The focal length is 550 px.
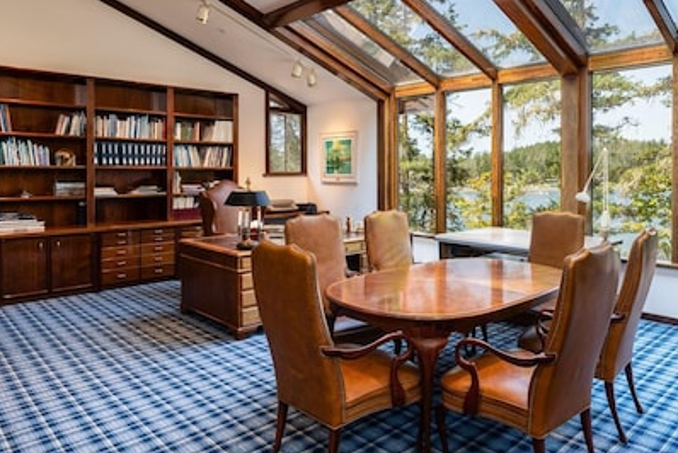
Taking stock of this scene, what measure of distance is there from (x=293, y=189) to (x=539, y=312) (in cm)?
574

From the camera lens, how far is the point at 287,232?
11.7ft

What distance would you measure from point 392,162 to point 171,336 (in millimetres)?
3598

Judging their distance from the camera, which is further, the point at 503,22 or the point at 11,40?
the point at 11,40

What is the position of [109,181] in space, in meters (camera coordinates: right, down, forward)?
(-2.65, -0.53, 6.90)

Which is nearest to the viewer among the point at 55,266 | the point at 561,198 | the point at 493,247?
the point at 493,247

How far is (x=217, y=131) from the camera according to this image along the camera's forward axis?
24.2 feet

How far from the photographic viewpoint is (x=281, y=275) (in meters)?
2.18

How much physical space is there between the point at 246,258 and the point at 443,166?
2929 mm

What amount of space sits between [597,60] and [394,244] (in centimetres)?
266

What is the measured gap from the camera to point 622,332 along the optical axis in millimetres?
2519

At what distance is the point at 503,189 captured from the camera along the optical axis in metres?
5.77

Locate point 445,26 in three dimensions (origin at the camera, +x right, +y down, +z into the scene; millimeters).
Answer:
(1037, -1930, 5202)

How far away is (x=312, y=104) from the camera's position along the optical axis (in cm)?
821

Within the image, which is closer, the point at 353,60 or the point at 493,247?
the point at 493,247

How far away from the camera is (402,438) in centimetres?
273

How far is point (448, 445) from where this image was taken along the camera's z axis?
2615 millimetres

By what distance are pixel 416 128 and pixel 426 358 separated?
4.77 m

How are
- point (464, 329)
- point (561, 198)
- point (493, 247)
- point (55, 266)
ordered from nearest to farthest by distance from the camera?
1. point (464, 329)
2. point (493, 247)
3. point (561, 198)
4. point (55, 266)

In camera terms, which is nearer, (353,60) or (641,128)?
(641,128)

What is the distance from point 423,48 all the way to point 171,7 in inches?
113

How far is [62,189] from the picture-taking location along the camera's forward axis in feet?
21.0

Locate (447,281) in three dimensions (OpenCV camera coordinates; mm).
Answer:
(632, 320, 3116)
